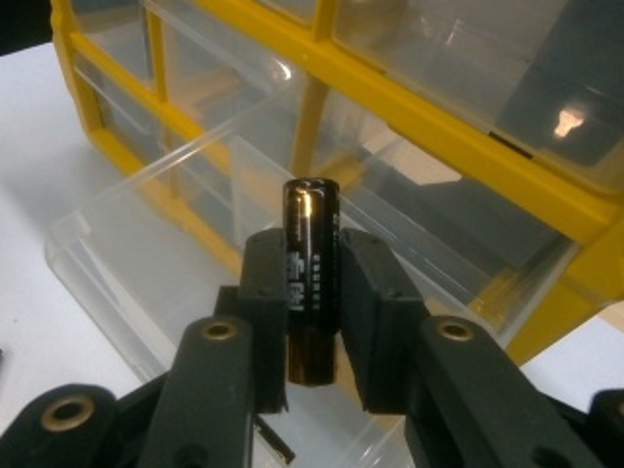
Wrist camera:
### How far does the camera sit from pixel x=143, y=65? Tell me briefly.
About 0.278 m from the camera.

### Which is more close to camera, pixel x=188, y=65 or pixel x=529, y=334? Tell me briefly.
Pixel x=529, y=334, by the look of it.

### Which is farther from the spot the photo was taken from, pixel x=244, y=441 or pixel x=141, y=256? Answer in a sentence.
Pixel x=141, y=256 is further away.

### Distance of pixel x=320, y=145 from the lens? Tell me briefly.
0.218 m.

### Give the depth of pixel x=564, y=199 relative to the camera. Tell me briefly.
0.133 m from the camera.

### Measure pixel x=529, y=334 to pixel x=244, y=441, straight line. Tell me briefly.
Straight line: 0.145 m.

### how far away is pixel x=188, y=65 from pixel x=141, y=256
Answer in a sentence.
It comes to 0.165 m.

